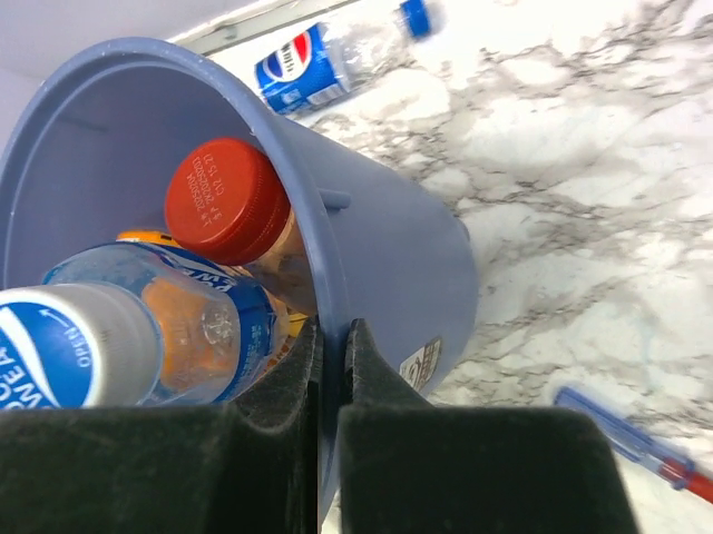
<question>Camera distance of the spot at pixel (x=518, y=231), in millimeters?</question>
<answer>Its depth is about 364 millimeters.</answer>
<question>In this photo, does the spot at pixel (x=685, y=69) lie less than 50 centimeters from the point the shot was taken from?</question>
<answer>Yes</answer>
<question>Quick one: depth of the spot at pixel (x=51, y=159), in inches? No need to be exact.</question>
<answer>Estimated at 9 inches.</answer>
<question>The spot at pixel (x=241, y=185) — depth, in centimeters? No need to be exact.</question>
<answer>Around 15 centimeters.</answer>
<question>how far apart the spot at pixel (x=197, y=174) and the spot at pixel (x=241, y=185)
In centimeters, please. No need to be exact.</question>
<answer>It comes to 2 centimeters.</answer>
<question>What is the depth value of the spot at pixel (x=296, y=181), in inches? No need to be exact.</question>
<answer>The depth is 5 inches.</answer>
